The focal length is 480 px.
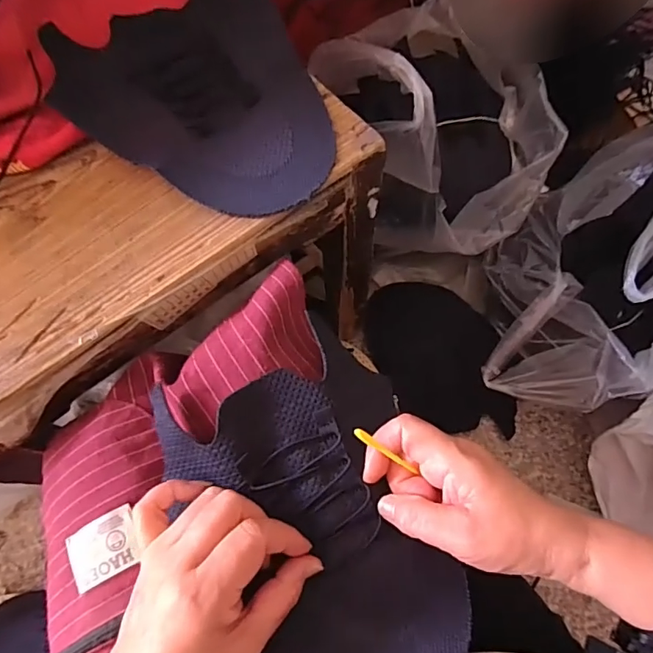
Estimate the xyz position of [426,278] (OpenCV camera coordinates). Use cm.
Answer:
(17.5, -8.2, 84.1)

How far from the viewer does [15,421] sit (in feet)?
1.139

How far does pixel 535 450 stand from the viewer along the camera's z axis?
75.9 cm

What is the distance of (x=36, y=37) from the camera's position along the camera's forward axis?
0.409 m

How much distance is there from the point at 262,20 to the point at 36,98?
19.8cm

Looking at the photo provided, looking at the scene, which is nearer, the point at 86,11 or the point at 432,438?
the point at 432,438

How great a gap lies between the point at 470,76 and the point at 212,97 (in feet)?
1.535

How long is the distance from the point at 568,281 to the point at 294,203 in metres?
0.376

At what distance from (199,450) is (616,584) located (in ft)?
0.858

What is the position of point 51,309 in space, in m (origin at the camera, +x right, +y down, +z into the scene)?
(-0.204, -0.012, 0.357)

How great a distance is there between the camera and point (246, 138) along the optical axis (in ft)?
1.315

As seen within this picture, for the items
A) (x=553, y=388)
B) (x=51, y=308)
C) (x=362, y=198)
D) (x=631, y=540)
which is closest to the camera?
(x=631, y=540)

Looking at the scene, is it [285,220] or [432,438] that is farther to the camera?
[285,220]

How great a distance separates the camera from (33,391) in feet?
1.137

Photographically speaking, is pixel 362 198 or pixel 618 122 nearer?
pixel 362 198

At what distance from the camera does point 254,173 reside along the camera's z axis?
15.30 inches

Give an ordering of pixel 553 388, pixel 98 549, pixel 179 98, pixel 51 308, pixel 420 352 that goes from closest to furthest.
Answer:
pixel 98 549 → pixel 51 308 → pixel 179 98 → pixel 553 388 → pixel 420 352

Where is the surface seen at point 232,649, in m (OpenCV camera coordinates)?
(-0.051, 0.175, 0.250)

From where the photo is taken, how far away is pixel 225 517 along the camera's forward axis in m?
0.268

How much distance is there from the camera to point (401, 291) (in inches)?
30.04

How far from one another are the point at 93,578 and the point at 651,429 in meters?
0.626

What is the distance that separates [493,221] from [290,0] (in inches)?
17.39

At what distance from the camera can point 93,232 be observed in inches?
14.88
